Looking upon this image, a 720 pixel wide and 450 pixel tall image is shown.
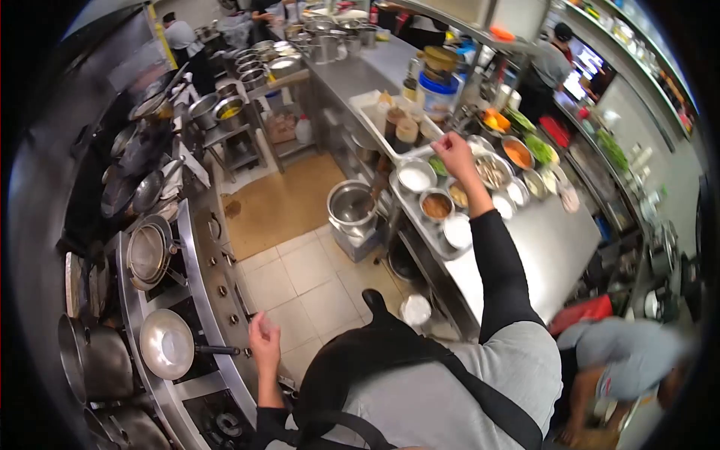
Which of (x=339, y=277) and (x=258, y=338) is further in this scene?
(x=339, y=277)

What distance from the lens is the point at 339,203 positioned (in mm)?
1126

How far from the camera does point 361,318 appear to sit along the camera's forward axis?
1.419 m

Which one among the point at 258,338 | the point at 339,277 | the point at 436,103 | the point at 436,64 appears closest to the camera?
the point at 258,338

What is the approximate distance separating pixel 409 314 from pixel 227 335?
927 mm

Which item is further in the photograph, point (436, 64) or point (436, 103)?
point (436, 103)

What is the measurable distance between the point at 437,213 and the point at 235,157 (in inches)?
77.46

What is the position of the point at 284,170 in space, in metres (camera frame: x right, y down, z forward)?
(-0.655, -0.495, 1.858)

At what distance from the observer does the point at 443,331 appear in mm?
1288

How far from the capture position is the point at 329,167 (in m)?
1.904

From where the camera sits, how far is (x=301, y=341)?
1340 millimetres

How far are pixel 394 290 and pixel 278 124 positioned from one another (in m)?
1.601

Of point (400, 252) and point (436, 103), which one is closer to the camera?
point (436, 103)

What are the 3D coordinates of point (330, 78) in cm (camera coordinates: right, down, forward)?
(-20.6, -99.3, 129.4)

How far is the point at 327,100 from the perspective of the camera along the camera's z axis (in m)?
1.343

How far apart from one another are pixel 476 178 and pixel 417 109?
427 mm

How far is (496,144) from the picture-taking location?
0.800m

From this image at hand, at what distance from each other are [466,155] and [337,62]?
4.355 ft

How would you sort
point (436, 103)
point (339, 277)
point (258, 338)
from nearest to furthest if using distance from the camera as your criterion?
point (258, 338) → point (436, 103) → point (339, 277)

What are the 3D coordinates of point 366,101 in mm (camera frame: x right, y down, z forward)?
(19, -486, 794)

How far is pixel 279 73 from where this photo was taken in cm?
114.3

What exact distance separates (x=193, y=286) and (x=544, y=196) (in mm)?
1456

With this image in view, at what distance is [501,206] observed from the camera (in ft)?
2.115
